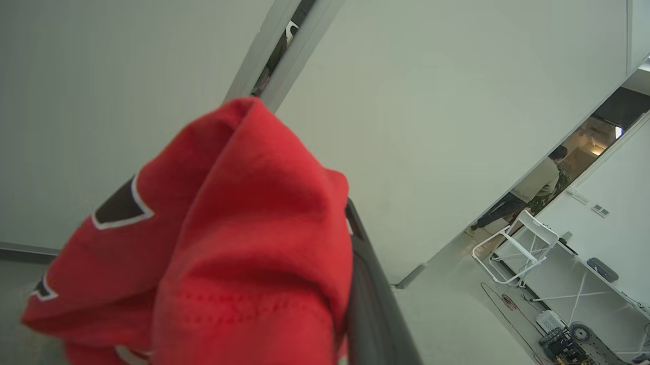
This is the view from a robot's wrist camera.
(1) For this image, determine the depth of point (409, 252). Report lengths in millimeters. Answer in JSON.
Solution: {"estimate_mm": 999}
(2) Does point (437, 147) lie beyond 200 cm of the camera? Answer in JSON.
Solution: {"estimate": false}
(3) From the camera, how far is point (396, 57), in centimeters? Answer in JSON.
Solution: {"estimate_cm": 47.1}
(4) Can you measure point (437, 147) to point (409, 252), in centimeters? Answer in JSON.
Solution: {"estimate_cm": 50.2}
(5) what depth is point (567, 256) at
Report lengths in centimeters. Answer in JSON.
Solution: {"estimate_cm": 280.6}
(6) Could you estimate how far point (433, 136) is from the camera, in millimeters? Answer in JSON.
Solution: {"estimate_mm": 640}
